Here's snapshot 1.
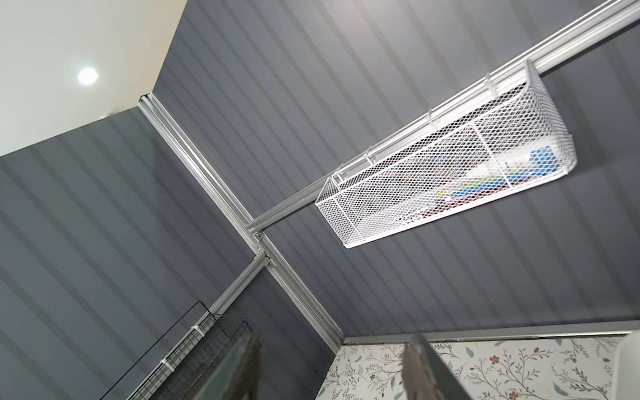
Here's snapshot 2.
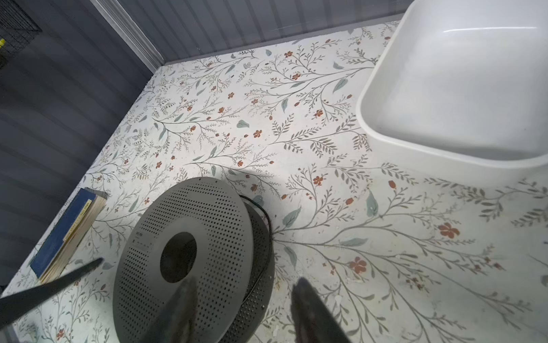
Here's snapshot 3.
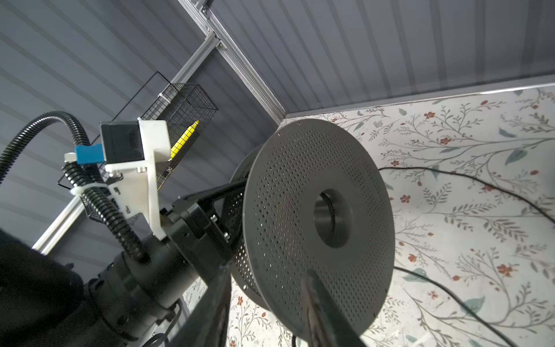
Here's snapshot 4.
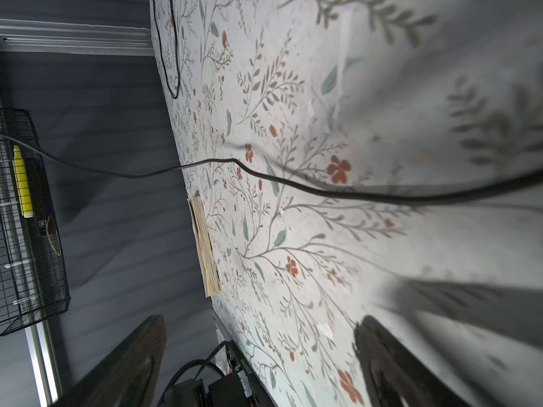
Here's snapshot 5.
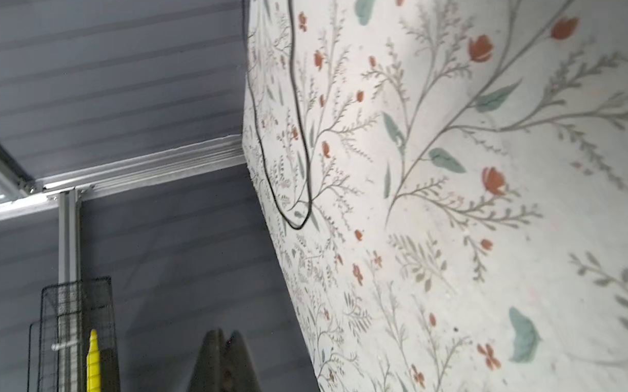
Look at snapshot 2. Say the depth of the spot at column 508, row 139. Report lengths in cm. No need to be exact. 27 centimetres
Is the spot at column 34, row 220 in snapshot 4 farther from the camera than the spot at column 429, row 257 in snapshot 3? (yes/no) yes
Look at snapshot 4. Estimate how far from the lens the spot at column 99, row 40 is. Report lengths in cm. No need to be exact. 58 centimetres
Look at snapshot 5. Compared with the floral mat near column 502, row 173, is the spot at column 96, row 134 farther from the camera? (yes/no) yes
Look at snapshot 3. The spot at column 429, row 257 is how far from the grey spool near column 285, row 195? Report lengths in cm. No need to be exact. 29 centimetres
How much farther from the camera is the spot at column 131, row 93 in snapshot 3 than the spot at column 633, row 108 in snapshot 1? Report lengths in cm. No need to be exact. 18 centimetres
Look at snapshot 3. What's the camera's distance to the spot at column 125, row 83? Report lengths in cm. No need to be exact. 53 centimetres
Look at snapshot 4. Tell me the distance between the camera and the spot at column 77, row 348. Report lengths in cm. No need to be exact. 52 centimetres
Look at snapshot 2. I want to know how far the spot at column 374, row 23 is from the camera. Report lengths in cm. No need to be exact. 44 centimetres
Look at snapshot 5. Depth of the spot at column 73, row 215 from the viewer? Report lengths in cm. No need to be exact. 59 centimetres
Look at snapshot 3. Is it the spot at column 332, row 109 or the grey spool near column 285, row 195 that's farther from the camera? the spot at column 332, row 109
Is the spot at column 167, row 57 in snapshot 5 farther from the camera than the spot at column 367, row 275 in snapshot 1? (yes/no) no
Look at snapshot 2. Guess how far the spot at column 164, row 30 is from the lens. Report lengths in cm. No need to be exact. 65 centimetres
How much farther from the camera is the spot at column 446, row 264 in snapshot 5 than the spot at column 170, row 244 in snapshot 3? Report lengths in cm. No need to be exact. 6 centimetres
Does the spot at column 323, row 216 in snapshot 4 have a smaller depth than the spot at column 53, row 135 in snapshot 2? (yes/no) yes
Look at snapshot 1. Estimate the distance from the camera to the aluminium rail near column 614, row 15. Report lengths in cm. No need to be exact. 32 centimetres
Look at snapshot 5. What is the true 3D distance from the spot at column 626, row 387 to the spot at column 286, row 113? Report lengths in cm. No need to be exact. 31 centimetres
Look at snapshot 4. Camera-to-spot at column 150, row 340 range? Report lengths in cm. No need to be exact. 8 centimetres
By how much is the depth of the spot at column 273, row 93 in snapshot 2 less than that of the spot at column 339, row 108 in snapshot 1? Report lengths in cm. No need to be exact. 14 centimetres
